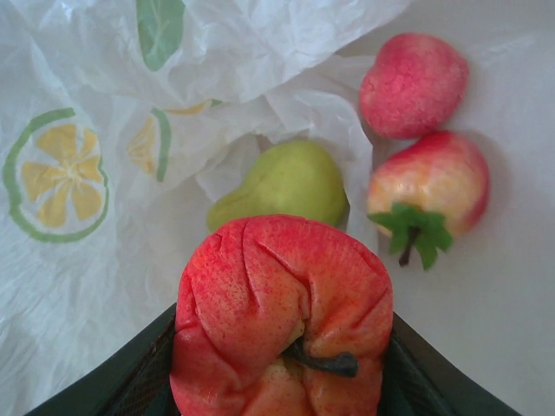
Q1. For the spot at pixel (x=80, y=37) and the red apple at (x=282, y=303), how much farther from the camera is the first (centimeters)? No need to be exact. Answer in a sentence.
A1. The difference in camera distance, the spot at pixel (x=80, y=37) minus the red apple at (x=282, y=303), is 6 cm.

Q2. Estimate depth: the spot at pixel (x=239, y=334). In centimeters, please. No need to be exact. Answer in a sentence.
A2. The estimated depth of the spot at pixel (x=239, y=334) from the camera is 7 cm.

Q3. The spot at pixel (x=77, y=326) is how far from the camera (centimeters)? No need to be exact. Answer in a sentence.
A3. The spot at pixel (x=77, y=326) appears at a camera distance of 29 cm.

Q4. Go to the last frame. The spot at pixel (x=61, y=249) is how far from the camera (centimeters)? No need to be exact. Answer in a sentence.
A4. The camera sees the spot at pixel (x=61, y=249) at a depth of 29 cm.

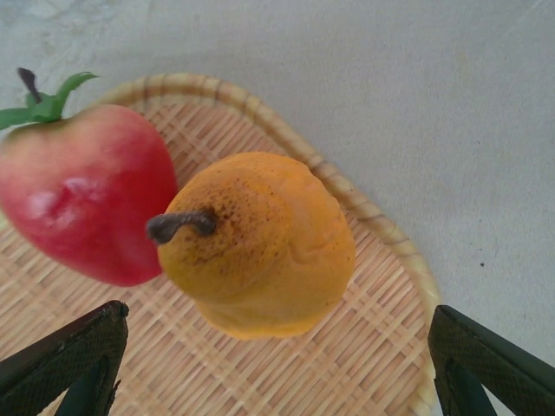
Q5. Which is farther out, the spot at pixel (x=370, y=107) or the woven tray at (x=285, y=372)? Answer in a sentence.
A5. Of the spot at pixel (x=370, y=107) and the woven tray at (x=285, y=372), the more remote from the camera is the spot at pixel (x=370, y=107).

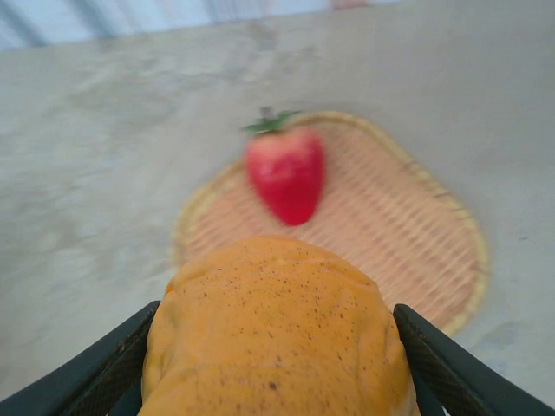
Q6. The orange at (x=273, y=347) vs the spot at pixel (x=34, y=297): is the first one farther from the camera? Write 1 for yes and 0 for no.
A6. 0

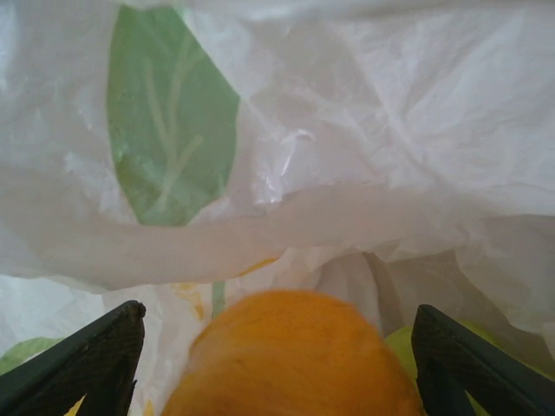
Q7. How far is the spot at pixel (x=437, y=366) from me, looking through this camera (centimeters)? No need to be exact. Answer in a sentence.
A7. The camera depth at the spot at pixel (x=437, y=366) is 9 cm.

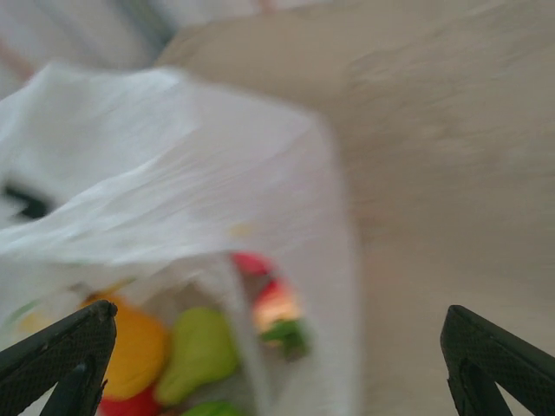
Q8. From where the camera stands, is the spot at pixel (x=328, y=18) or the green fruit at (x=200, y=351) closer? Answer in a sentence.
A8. Between the green fruit at (x=200, y=351) and the spot at pixel (x=328, y=18), the nearer to the camera turns out to be the green fruit at (x=200, y=351).

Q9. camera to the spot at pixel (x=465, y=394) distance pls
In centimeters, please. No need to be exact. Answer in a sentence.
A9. The camera is separated from the spot at pixel (x=465, y=394) by 8 cm.

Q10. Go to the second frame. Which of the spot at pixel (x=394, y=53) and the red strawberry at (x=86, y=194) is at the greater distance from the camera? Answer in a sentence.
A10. Ranking the spot at pixel (x=394, y=53) and the red strawberry at (x=86, y=194) by depth, the farther comes out as the spot at pixel (x=394, y=53).

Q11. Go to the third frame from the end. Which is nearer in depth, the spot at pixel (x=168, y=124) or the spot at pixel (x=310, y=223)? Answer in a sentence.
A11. Comparing the spot at pixel (x=168, y=124) and the spot at pixel (x=310, y=223), the smaller distance from the camera belongs to the spot at pixel (x=310, y=223).

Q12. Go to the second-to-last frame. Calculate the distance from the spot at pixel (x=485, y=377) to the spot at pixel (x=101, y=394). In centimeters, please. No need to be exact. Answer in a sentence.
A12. The distance from the spot at pixel (x=485, y=377) to the spot at pixel (x=101, y=394) is 8 cm.

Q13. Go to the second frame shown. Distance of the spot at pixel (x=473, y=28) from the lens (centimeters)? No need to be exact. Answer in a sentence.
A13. The estimated depth of the spot at pixel (x=473, y=28) from the camera is 20 cm.

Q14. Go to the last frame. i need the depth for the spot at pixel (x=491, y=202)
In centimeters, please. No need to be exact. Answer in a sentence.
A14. The spot at pixel (x=491, y=202) has a depth from the camera of 28 cm.

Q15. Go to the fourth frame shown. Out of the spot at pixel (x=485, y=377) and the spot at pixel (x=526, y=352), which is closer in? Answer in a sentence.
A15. Weighing the spot at pixel (x=485, y=377) against the spot at pixel (x=526, y=352) for camera distance, the nearer is the spot at pixel (x=485, y=377).

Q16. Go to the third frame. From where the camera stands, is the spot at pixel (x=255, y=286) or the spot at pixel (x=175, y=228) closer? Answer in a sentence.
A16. When the spot at pixel (x=255, y=286) and the spot at pixel (x=175, y=228) are compared by distance to the camera, the closer is the spot at pixel (x=255, y=286).

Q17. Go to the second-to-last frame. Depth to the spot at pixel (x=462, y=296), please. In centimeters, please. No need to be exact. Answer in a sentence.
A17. The spot at pixel (x=462, y=296) appears at a camera distance of 13 cm.

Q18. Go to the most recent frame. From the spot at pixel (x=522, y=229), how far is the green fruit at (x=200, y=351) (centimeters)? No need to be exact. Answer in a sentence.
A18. Between the spot at pixel (x=522, y=229) and the green fruit at (x=200, y=351), the distance is 27 cm.

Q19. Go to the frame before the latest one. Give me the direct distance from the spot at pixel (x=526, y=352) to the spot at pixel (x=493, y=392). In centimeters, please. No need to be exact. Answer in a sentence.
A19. A string stretched from the spot at pixel (x=526, y=352) to the spot at pixel (x=493, y=392) would measure 6 cm.

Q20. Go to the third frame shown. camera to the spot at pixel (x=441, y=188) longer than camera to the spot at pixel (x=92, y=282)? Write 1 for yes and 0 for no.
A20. 0

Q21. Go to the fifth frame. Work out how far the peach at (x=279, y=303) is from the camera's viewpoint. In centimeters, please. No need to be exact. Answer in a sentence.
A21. From the look of it, the peach at (x=279, y=303) is 26 cm from the camera.

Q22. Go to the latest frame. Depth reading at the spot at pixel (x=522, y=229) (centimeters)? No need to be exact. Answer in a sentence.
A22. The spot at pixel (x=522, y=229) sits 26 cm from the camera.

